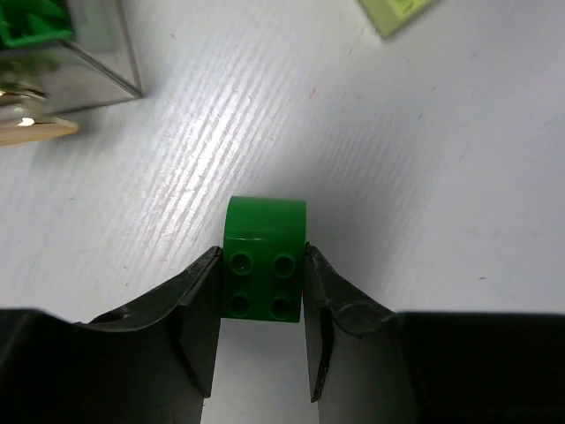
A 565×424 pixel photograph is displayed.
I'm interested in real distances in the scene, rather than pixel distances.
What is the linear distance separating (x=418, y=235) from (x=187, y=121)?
0.125 m

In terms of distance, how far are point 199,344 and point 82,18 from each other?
0.350 feet

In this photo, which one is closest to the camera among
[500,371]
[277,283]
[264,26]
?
[500,371]

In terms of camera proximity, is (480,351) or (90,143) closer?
(480,351)

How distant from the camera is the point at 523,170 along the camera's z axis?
171 mm

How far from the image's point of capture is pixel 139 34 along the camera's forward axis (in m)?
0.155

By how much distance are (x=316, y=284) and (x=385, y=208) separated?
0.083 meters

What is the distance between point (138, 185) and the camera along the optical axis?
16.3 centimetres

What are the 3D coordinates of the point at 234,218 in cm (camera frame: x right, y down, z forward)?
(-1.6, 0.1, 13.6)

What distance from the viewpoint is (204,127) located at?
16.1cm

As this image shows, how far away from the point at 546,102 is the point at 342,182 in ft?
0.354

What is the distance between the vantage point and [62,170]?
0.525 ft

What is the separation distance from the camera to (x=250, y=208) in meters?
0.139

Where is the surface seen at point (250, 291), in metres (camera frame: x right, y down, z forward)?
(-0.010, 0.029, 0.134)

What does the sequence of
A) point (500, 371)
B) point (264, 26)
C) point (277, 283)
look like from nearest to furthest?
1. point (500, 371)
2. point (277, 283)
3. point (264, 26)

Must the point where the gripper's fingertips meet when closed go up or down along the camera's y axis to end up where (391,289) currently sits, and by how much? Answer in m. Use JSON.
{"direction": "down", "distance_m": 0.021}

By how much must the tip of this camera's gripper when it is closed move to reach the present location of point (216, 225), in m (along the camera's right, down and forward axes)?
(-0.023, -0.012, 0.017)

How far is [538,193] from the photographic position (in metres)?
0.173

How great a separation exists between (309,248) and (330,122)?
0.209ft

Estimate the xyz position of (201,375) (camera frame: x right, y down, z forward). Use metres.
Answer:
(-0.023, 0.049, 0.106)

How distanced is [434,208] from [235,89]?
11.2cm

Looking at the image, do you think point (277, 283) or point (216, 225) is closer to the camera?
point (277, 283)

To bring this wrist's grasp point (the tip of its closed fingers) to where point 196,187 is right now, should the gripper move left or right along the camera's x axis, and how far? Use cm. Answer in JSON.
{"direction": "left", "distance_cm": 3.2}

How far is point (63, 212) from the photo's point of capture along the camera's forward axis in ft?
0.533

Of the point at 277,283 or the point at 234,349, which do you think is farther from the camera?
the point at 234,349

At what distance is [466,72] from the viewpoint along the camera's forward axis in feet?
0.539

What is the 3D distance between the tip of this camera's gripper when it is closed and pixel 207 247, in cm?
3.4
